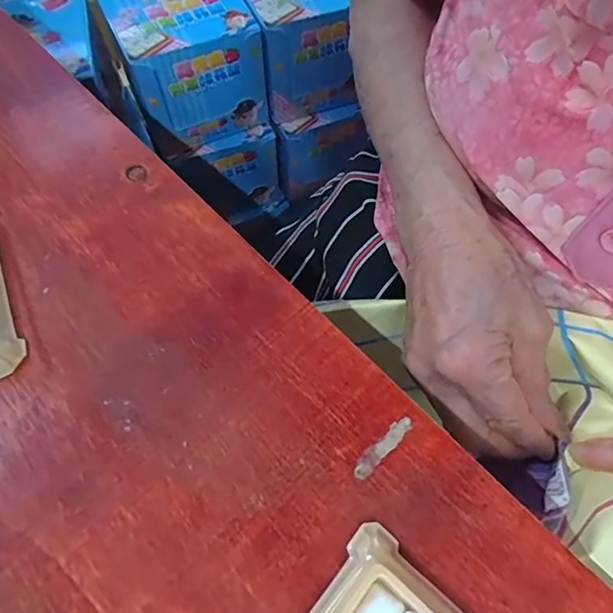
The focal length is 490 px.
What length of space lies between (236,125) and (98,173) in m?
0.43

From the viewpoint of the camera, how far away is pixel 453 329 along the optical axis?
0.22 m

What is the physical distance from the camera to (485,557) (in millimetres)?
144

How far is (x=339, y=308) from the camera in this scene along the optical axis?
1.072 feet

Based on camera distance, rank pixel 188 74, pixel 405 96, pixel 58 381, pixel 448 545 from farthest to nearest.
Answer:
pixel 188 74, pixel 405 96, pixel 58 381, pixel 448 545

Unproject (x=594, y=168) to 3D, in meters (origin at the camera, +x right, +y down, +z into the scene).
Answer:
(0.133, -0.064, 0.214)

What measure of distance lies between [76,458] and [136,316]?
0.05 m

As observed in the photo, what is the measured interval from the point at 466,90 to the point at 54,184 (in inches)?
7.71

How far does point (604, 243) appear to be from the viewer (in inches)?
9.07

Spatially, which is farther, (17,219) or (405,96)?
(405,96)

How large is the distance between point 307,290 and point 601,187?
207mm

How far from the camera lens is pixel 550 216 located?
0.776ft

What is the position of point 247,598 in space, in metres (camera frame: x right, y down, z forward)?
(-0.016, 0.078, 0.140)

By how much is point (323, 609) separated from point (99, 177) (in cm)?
17.8

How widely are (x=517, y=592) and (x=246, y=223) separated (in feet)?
2.10

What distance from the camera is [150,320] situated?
0.18 metres

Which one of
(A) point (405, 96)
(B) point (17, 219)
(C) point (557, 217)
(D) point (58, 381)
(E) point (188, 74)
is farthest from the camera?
(E) point (188, 74)

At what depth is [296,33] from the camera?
20.74 inches

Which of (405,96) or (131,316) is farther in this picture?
(405,96)

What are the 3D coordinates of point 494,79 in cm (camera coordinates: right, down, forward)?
(8.8, -10.6, 21.6)

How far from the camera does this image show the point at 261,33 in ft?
1.68

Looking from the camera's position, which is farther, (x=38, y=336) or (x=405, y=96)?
(x=405, y=96)

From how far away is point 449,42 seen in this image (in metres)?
0.24
